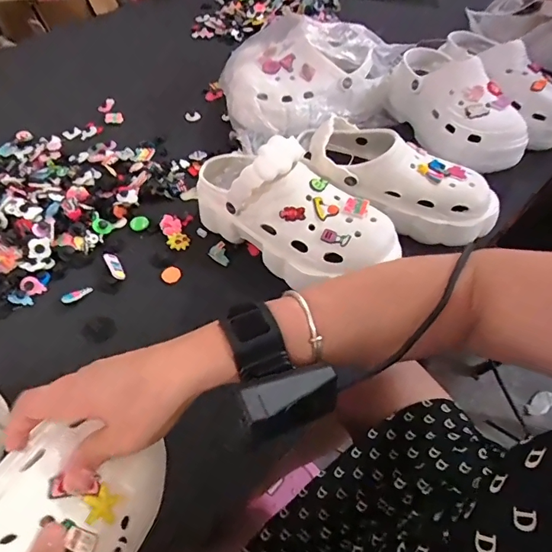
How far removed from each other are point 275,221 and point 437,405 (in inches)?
14.01

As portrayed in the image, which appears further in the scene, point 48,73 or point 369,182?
point 48,73

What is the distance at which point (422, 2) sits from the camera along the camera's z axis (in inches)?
43.59

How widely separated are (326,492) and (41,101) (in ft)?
7.670

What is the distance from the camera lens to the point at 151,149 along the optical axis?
676mm

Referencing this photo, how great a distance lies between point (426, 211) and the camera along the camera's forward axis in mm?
527

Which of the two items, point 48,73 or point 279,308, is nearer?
point 279,308

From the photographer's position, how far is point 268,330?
0.295 metres

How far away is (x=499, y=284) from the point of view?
0.328m

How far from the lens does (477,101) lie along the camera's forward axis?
0.611 meters

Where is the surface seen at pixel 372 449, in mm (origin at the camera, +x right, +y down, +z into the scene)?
(133, 237, 600)

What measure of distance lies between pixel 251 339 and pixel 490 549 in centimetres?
18.2

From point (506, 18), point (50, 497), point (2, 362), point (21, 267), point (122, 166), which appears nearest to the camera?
point (50, 497)

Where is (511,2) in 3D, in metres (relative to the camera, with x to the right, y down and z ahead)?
(0.451, -0.524, 0.839)

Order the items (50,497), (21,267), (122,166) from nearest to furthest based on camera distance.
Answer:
(50,497) → (21,267) → (122,166)

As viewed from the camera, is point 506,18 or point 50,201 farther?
point 506,18

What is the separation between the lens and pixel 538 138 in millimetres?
659

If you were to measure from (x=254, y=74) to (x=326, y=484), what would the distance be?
1.939 ft

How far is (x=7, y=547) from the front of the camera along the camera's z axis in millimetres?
257

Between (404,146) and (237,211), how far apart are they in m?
0.215

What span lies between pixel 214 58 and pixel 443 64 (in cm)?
45.7

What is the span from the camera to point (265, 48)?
27.41 inches

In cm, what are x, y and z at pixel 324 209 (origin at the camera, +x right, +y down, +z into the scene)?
(5.3, -7.3, 48.5)
